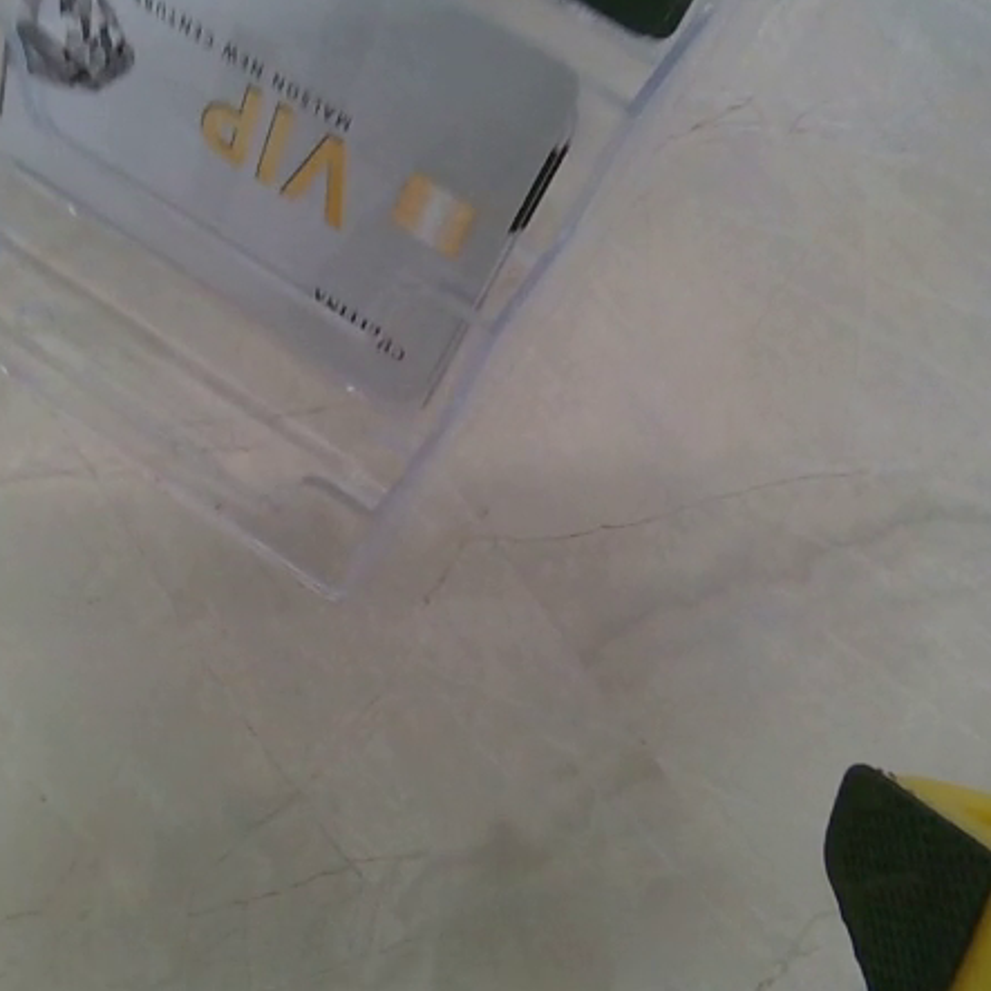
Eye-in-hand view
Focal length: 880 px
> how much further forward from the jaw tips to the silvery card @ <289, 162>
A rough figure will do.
0.07 metres.
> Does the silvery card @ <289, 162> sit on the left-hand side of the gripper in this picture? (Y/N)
Y.
